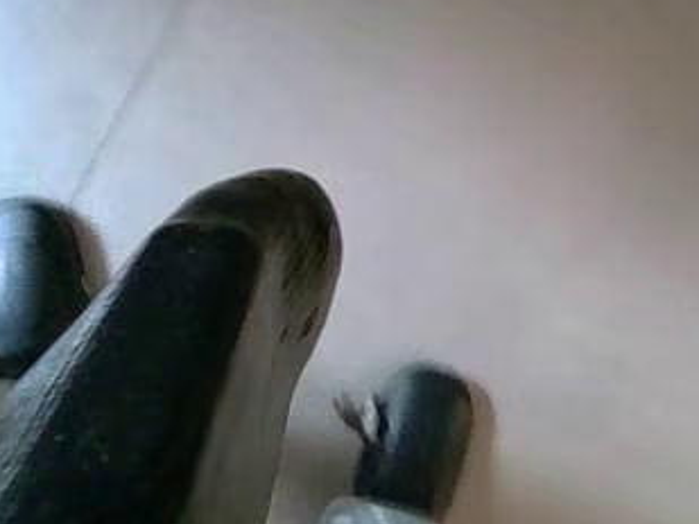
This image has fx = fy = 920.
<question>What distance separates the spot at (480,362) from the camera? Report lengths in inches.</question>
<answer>26.1 in</answer>
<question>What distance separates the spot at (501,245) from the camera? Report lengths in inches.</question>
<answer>25.6 in</answer>
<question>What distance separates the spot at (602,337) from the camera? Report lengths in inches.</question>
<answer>25.5 in</answer>
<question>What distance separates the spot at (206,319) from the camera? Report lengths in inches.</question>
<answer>2.6 in</answer>
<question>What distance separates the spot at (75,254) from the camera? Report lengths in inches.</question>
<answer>27.2 in</answer>
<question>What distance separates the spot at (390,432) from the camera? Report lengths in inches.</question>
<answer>25.4 in</answer>
